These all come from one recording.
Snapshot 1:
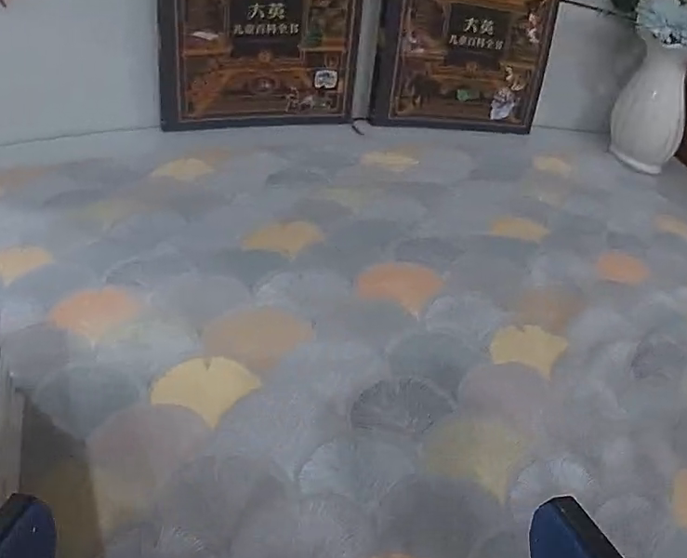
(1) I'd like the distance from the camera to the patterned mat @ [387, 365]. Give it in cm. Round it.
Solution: 32 centimetres
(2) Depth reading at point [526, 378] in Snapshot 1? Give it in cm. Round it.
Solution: 32 centimetres
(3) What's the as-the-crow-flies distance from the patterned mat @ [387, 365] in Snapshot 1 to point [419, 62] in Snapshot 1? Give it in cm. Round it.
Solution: 39 centimetres
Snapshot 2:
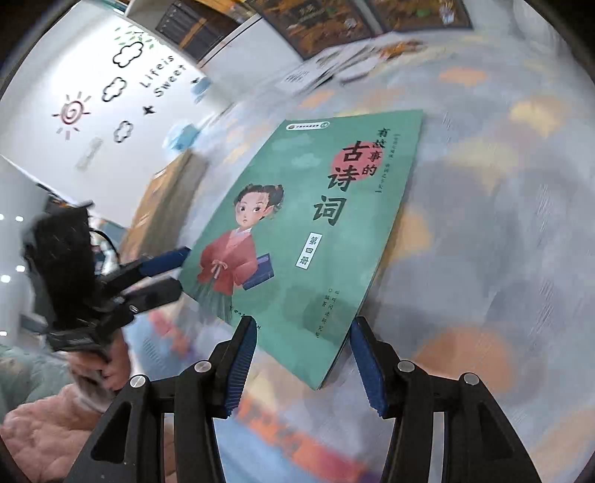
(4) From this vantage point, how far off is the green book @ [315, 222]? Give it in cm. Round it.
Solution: 17 centimetres
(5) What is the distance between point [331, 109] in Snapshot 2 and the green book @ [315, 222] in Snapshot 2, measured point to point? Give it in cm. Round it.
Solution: 17 centimetres
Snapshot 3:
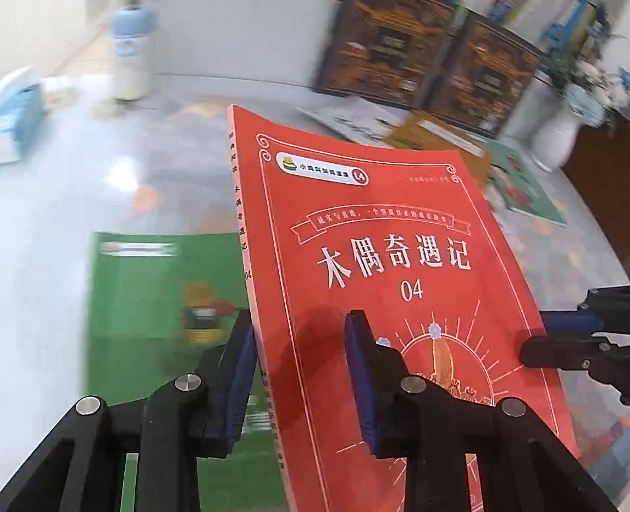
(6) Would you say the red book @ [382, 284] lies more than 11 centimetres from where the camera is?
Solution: yep
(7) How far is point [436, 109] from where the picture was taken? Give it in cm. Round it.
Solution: 59 centimetres
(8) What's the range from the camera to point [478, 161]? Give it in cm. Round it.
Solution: 50 centimetres
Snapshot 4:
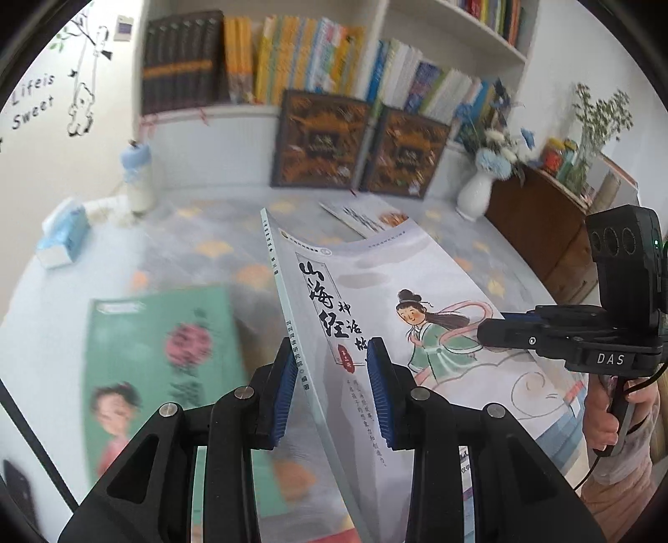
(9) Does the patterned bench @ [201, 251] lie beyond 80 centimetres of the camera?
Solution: nope
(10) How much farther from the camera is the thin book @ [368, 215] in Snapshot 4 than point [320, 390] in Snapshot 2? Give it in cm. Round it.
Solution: 42 centimetres
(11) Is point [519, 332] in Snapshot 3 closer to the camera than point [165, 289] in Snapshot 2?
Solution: nope
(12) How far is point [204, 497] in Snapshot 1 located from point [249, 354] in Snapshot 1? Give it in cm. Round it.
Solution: 9 centimetres
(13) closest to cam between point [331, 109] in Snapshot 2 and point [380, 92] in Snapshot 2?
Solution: point [380, 92] in Snapshot 2
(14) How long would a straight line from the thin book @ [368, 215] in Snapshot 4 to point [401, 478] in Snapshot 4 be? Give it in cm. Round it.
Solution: 50 centimetres
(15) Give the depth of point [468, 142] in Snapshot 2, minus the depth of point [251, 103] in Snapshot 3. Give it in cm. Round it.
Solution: -34 centimetres
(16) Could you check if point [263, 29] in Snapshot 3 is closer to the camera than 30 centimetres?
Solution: nope
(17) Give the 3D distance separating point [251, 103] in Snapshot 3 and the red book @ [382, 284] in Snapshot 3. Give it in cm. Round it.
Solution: 41 centimetres
